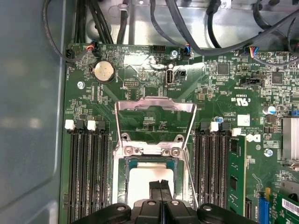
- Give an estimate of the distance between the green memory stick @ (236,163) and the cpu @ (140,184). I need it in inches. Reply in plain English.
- Approximately 3.6in.
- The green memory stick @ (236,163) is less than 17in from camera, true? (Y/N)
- Y.
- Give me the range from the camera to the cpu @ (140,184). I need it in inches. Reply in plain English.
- It's about 7.0in away.
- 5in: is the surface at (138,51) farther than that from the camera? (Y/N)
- Y.
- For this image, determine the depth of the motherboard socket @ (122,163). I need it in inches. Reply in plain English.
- It's roughly 7.3in from the lens.
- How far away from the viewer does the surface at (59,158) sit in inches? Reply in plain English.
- Roughly 7.2in.
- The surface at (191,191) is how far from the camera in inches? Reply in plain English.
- It's roughly 7.3in from the lens.
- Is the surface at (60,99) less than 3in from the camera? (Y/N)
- N.
